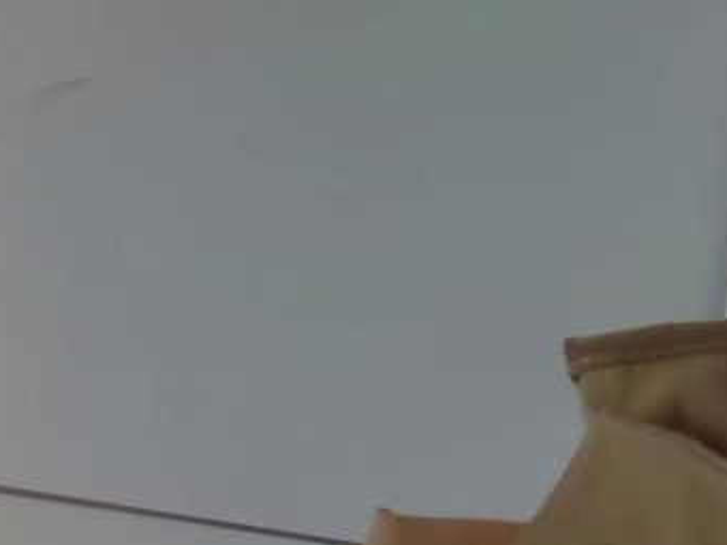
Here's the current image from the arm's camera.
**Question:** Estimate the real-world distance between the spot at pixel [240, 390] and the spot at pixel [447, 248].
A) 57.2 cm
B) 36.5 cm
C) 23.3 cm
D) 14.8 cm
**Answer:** D) 14.8 cm

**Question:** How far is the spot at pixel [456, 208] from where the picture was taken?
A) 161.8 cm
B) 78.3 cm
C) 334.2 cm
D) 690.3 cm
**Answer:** B) 78.3 cm

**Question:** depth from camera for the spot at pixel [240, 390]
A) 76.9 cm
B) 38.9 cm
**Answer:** A) 76.9 cm

